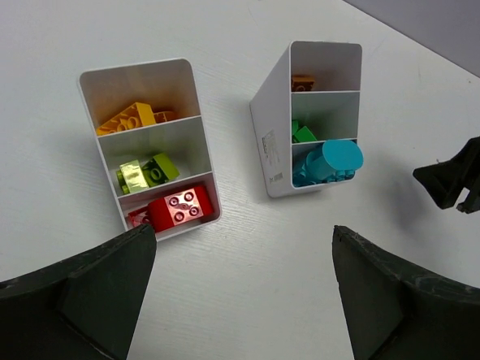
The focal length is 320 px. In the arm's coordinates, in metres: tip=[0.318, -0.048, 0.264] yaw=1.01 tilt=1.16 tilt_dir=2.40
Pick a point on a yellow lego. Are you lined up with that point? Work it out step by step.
Yellow lego: at (138, 115)
Spot straight below the gripper: (170, 256)
Error right in the picture: about -0.051 m
Error up in the picture: about 0.133 m
Picture right, in the arm's axes = (cos(yaw), sin(yaw)) = (cos(1.01), sin(1.01)) = (0.532, 0.847)
Picture up, in the arm's axes = (-sin(yaw), cos(yaw)) = (-0.847, 0.532)
Move = error right * picture right + error up * picture up = -0.051 * (0.532, 0.847) + 0.133 * (-0.847, 0.532) = (-0.140, 0.028) m
Target = tip + move = (0.318, -0.048) + (-0.140, 0.028) = (0.178, -0.020) m
Length of the move = sqrt((-0.140)^2 + 0.028^2) = 0.143 m
Lined up (within 0.02 m)? 0.143 >= 0.02, so no
